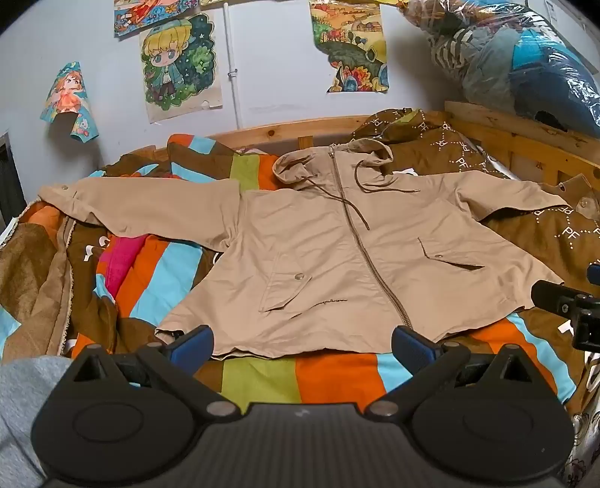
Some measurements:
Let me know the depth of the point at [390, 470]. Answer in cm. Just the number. 3.9
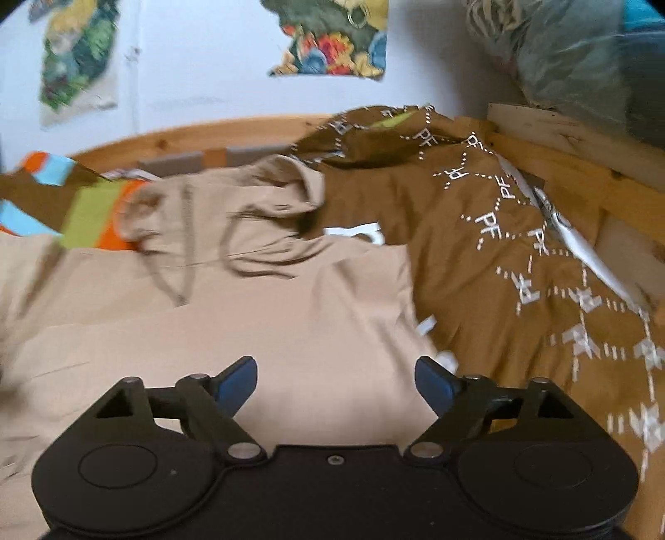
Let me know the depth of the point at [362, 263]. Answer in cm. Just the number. 32.6
